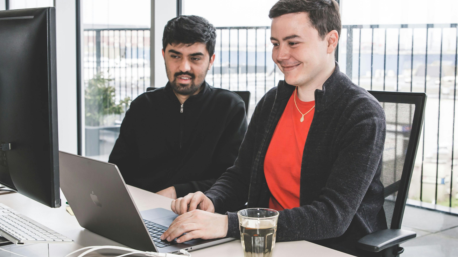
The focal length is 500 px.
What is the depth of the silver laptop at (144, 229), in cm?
108.3
